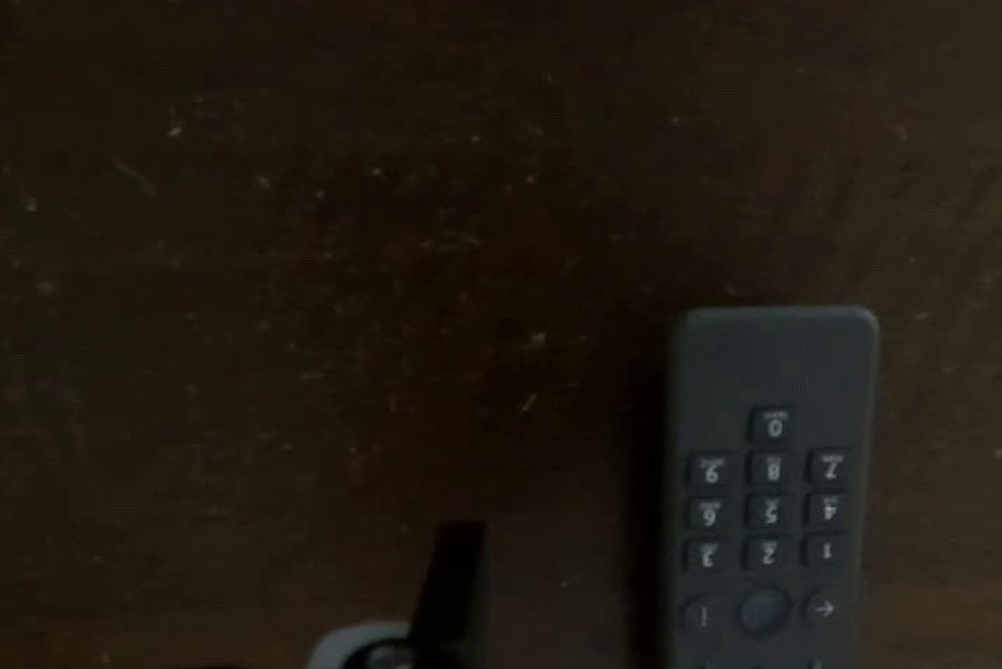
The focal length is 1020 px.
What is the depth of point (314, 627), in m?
0.24
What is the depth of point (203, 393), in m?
0.23
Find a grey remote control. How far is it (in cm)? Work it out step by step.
Location: (773, 365)
Opposite edges: (663, 542), (855, 558)
Span in the image = √((855 - 663)² + (558 - 542)²) = 193 px
True span ≈ 4.3 cm
Distance from the camera = focal length · true span / span in the image = 1020 · 4.3 / 193 = 22.7 cm
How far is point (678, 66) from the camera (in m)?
0.23
